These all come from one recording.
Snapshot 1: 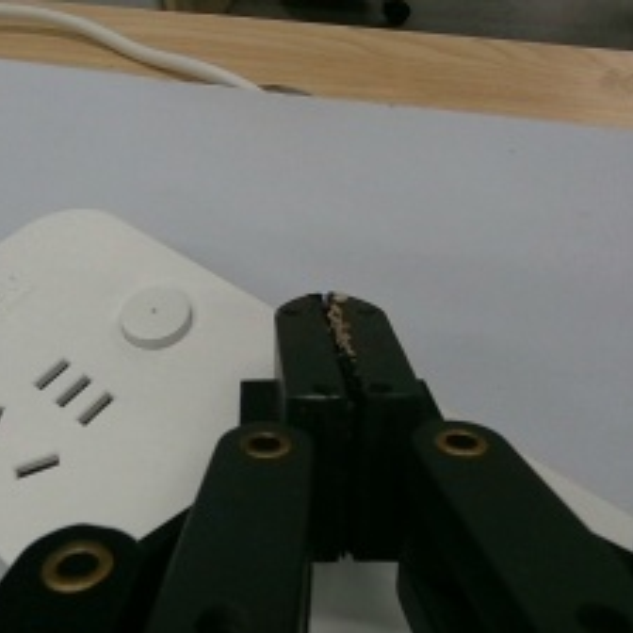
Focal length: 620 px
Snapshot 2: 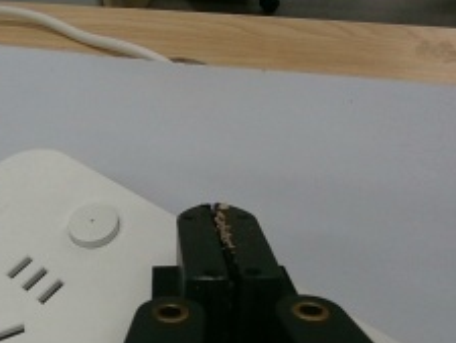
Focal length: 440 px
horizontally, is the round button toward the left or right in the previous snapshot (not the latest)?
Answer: Left
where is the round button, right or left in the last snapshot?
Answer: Left
